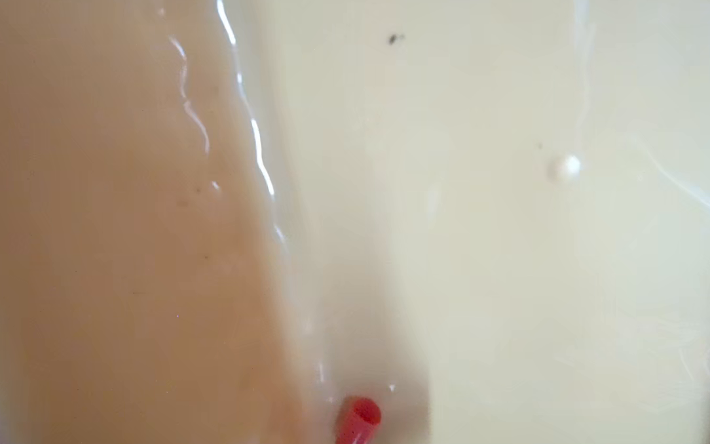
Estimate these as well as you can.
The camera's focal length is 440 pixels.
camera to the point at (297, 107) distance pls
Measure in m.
Maybe 0.103 m.
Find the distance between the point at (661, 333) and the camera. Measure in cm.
Roughly 9.1 cm.
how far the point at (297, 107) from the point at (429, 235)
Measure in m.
Just about 0.040 m.
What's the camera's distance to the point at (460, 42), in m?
Maybe 0.087 m.
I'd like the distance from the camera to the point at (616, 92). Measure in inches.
The camera is 3.1 in from the point at (616, 92).
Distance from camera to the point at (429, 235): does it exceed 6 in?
no
